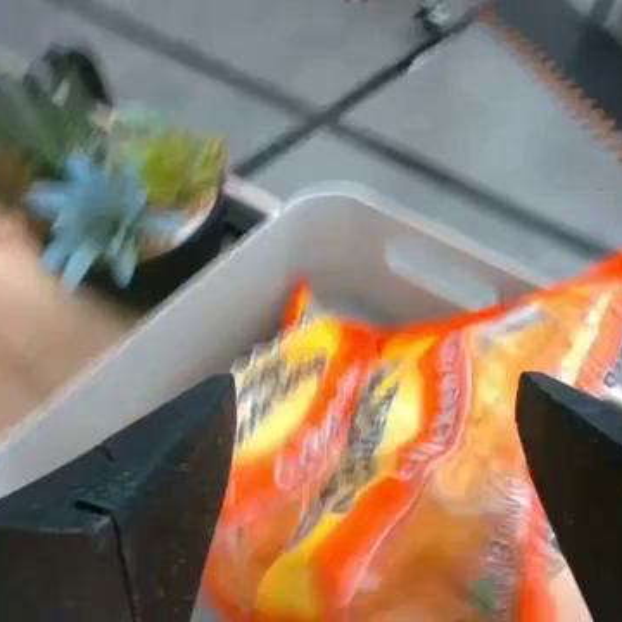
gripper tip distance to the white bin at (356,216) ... 16.0 cm.
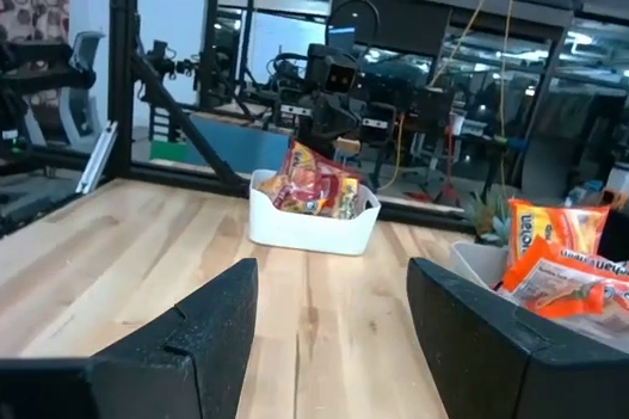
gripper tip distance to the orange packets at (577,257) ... 35.0 cm.
